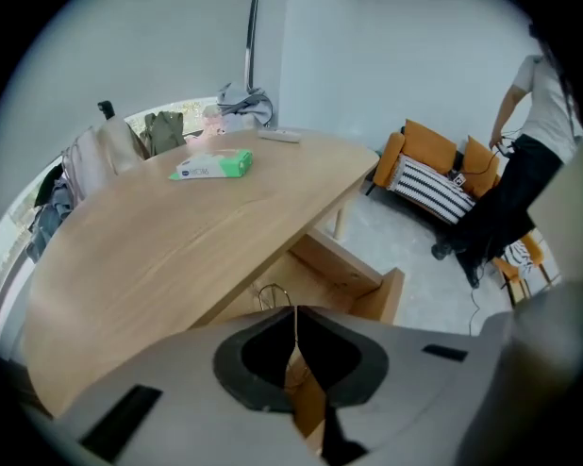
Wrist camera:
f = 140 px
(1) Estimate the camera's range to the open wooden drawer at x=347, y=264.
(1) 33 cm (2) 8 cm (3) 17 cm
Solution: 3
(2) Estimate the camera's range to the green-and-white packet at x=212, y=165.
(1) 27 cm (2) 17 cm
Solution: 2
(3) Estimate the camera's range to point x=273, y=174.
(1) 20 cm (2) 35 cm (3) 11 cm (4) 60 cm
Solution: 1
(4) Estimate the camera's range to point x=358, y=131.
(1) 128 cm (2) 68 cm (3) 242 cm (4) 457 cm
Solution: 1
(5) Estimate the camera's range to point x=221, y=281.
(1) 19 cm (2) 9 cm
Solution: 2
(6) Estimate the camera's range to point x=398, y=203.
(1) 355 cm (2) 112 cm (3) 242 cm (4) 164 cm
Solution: 2
